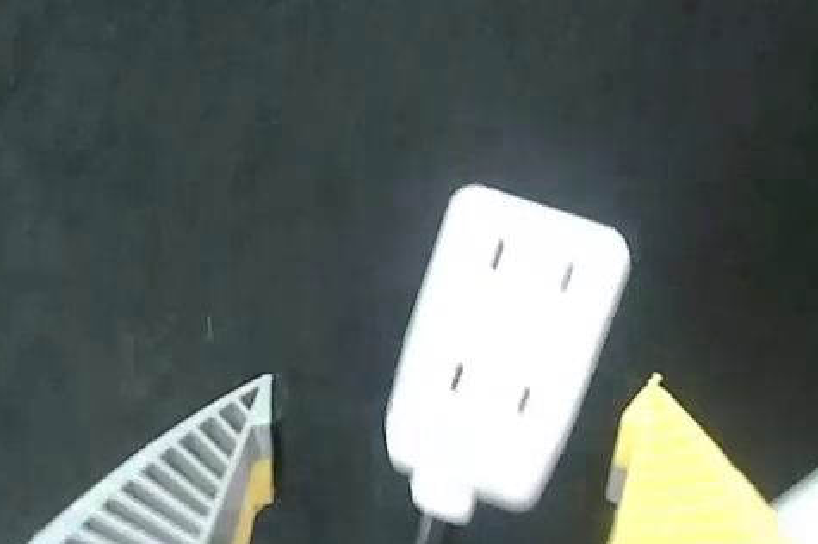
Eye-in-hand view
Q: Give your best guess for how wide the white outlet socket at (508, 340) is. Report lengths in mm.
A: 30 mm
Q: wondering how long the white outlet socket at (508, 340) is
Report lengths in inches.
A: 2.3 in
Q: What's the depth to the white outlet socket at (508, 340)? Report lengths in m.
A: 0.128 m
